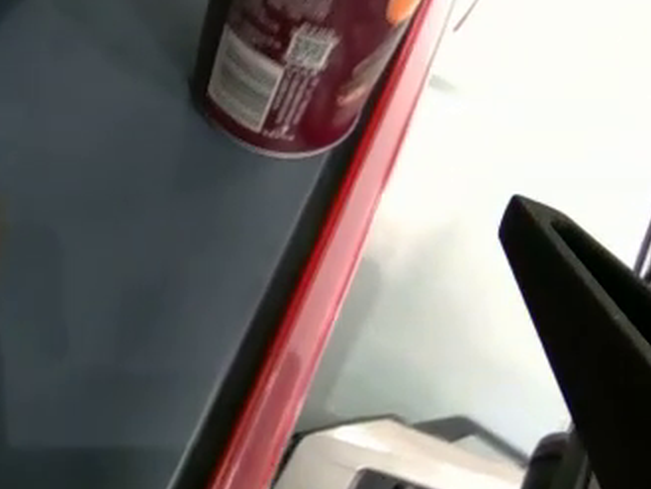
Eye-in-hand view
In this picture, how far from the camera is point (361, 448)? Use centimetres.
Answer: ~87.0 centimetres
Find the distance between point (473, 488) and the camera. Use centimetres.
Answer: ~91.4 centimetres
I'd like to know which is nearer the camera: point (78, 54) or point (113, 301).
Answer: Point (113, 301)
